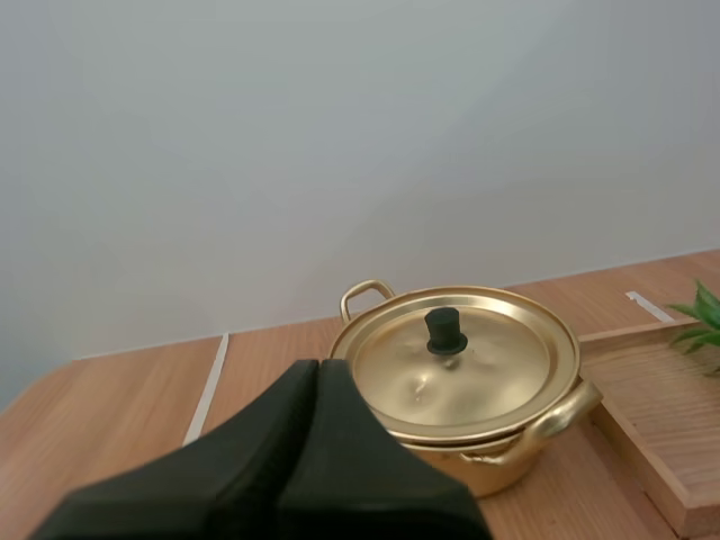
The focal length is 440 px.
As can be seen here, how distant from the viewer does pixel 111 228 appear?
17.80 inches

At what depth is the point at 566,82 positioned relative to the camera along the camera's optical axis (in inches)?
16.93

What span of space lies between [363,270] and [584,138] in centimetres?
27.4

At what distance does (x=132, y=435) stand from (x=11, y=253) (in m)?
0.243

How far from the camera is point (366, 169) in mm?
450

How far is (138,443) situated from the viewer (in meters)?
0.373

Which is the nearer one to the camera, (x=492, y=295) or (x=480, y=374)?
(x=480, y=374)

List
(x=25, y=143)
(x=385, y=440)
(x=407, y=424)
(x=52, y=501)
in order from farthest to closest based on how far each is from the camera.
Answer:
(x=25, y=143) > (x=52, y=501) > (x=407, y=424) > (x=385, y=440)

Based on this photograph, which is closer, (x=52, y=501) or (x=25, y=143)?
(x=52, y=501)

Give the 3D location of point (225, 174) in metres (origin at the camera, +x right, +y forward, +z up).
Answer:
(-0.143, 0.439, 0.094)

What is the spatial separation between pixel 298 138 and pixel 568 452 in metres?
0.354

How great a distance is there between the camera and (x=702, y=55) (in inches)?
16.94

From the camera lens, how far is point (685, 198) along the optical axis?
0.496 meters

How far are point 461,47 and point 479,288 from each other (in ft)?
0.747

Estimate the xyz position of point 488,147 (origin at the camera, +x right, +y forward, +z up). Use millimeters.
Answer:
(125, 451, 125)

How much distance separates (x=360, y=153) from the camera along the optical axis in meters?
0.442

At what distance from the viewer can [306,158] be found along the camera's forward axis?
0.439 m

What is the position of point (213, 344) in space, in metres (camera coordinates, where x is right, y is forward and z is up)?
(-0.178, 0.502, -0.087)

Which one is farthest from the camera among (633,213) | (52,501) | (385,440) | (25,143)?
(633,213)

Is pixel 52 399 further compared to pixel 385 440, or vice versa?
pixel 52 399

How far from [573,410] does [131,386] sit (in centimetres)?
42.3

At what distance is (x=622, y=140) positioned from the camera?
0.460 m

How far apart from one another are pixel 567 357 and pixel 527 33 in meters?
0.308
